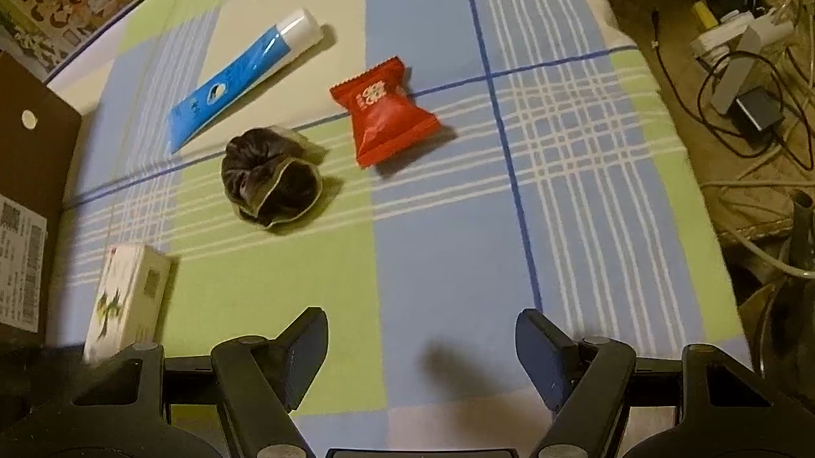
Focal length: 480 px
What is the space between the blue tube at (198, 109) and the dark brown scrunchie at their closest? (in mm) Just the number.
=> 61
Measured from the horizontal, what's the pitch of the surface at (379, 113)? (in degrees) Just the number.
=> 14
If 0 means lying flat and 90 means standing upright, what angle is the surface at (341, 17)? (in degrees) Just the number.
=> 0
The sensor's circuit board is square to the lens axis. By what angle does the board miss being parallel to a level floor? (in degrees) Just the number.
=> 27
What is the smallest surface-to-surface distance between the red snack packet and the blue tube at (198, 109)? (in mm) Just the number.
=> 52
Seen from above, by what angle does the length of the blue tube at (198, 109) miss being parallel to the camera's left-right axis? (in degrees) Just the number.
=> 21
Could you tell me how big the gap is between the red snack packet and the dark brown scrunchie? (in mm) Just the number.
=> 23
